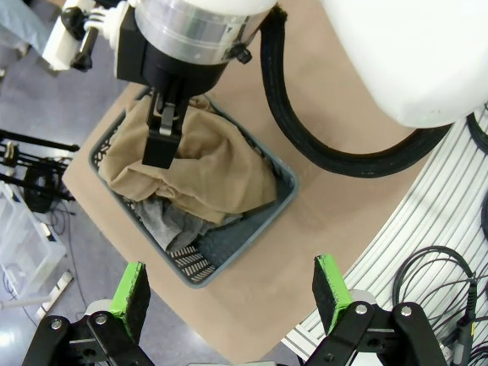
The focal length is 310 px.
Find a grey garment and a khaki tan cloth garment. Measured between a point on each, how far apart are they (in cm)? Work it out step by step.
Grey garment: at (172, 226), depth ≈ 45.2 cm
Khaki tan cloth garment: at (218, 177), depth ≈ 41.8 cm
Gap in the image plane ≈ 10.2 cm
Depth gap = 45.2 - 41.8 = 3.4 cm
Straight-line distance = √(gap in the image plane² + depth gap²) = √(10.2² + 3.4²) = 10.8 cm
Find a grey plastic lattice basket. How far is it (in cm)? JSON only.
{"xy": [197, 264], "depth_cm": 49.6}
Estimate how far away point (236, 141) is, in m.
0.427
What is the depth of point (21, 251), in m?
1.761
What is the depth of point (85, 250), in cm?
165.4
